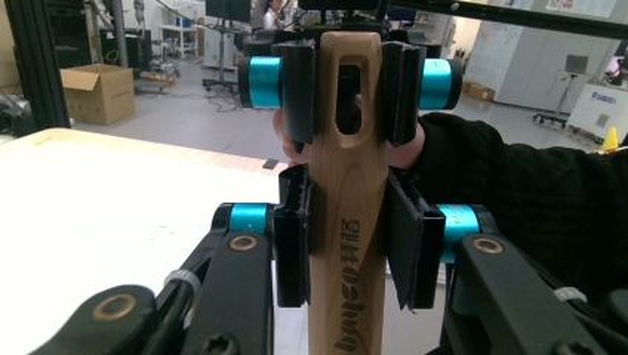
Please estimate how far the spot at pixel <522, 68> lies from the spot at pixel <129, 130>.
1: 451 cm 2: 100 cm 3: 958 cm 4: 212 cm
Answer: 1
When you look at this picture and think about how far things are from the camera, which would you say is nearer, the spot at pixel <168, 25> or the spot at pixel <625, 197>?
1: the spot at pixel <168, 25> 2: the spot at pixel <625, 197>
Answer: 2
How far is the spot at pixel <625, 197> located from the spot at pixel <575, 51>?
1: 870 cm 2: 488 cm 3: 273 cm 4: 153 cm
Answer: 2
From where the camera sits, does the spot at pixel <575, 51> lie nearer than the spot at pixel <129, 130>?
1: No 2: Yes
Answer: 1
